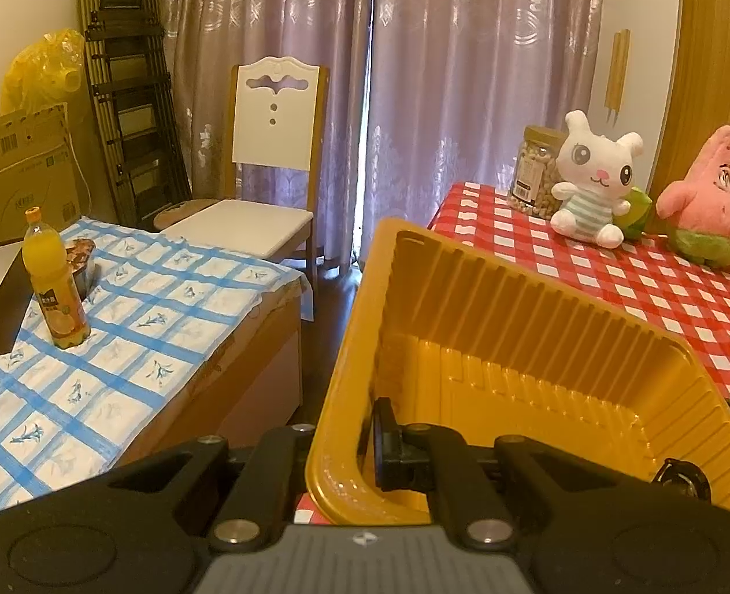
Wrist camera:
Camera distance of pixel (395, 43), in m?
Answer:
roughly 1.396 m
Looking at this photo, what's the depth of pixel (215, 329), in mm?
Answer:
roughly 778 mm
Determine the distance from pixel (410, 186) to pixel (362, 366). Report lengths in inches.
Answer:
roughly 62.1 in
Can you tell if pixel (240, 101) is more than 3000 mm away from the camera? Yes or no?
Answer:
no
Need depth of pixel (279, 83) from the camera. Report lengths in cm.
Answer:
roughly 133.6 cm
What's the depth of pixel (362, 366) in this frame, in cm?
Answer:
roughly 14.1 cm
